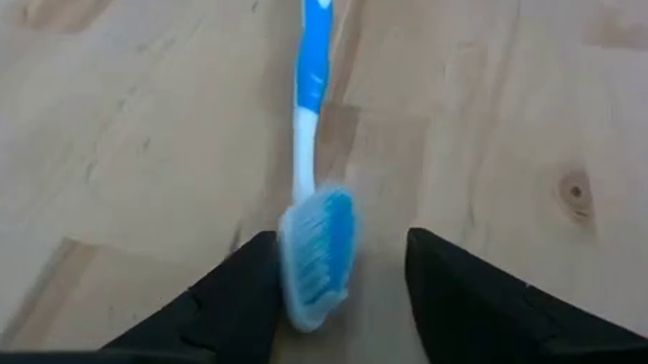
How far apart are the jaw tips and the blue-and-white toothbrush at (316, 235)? Approximately 0.6 inches
